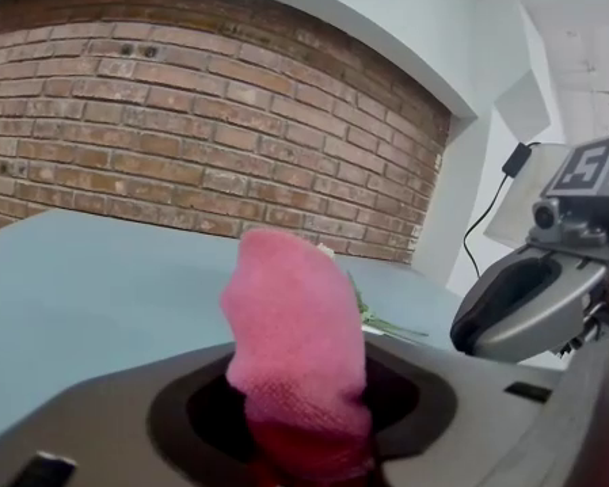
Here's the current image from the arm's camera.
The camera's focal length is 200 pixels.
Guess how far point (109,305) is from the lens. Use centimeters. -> 17.4
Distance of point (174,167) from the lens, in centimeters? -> 42.4
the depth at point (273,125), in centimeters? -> 47.9
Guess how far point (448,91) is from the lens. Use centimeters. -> 51.7
